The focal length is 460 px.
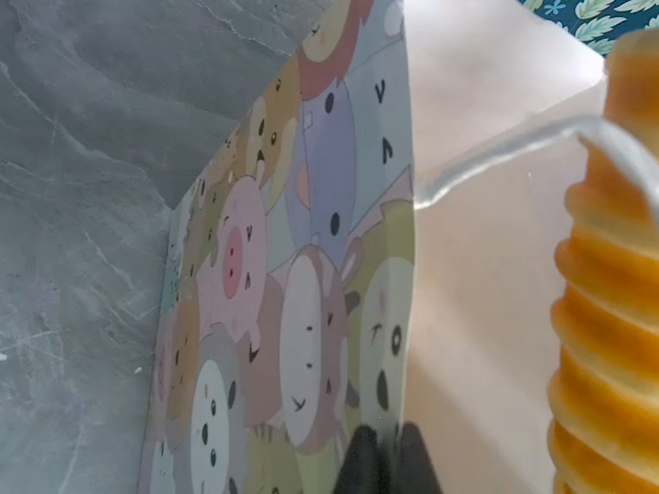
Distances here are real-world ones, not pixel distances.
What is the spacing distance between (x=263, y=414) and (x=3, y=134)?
0.268m

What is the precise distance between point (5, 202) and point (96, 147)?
2.33 inches

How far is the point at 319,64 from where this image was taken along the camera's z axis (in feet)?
0.453

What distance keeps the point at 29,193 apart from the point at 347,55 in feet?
0.870

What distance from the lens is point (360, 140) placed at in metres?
0.112

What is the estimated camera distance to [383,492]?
84 mm

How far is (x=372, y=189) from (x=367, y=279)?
0.019 m

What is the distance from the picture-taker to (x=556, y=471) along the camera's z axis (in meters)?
0.110

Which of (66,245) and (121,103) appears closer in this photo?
(66,245)

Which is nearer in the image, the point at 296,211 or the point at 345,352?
the point at 345,352

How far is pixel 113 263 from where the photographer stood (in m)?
0.324

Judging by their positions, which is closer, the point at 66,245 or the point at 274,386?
the point at 274,386

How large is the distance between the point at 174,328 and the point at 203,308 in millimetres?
56

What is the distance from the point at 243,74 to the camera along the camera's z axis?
39.7 cm

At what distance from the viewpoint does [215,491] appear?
6.97 inches

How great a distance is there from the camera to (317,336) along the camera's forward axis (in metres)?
0.122

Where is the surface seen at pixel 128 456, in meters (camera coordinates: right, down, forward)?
(-0.116, 0.114, 0.309)

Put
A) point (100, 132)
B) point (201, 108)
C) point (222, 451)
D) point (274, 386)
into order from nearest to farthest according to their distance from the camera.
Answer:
1. point (274, 386)
2. point (222, 451)
3. point (100, 132)
4. point (201, 108)

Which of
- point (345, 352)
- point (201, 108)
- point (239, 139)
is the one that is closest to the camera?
point (345, 352)

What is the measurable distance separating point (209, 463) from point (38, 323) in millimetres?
172

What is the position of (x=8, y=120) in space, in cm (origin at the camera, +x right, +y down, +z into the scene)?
(-19.8, -7.7, 31.1)

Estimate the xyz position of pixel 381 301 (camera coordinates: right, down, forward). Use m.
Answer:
(0.011, 0.010, 0.097)

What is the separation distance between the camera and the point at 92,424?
0.304 meters
